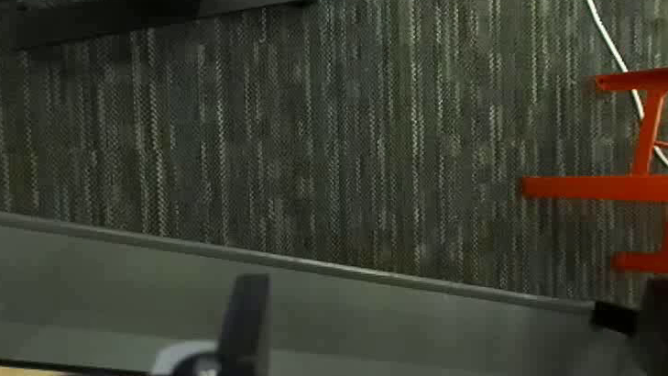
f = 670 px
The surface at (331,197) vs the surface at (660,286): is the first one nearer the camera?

No

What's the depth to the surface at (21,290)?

1.23 meters

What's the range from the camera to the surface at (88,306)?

1.24 meters

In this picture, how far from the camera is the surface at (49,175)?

1.23 meters

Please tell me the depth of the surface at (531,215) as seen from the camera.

1.40 meters

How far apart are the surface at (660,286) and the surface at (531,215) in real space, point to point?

1.30 meters

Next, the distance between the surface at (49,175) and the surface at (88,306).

0.25 meters

